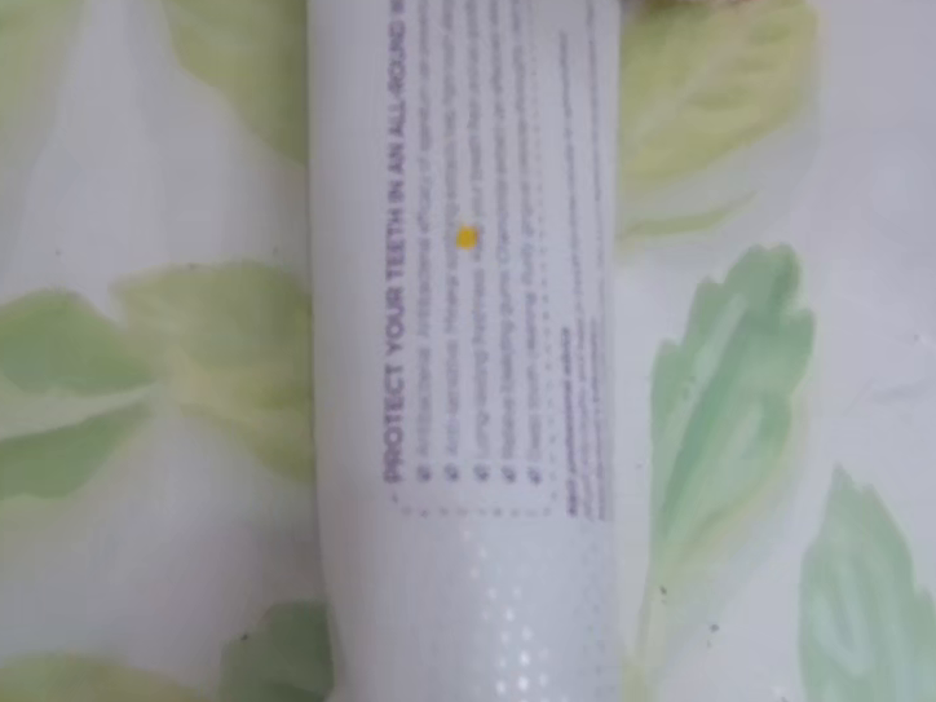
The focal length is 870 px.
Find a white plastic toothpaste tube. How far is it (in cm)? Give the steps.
Location: (462, 13)
Edges: (317, 426), (608, 421)
Apparent size = √((608 - 317)² + (426 - 421)²) = 291 px
Real size ≈ 3.3 cm
Distance = focal length × real size / apparent size = 870 × 3.3 / 291 = 9.9 cm
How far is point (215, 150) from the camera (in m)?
0.10
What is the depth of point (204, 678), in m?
0.10
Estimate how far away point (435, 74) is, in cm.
10.4
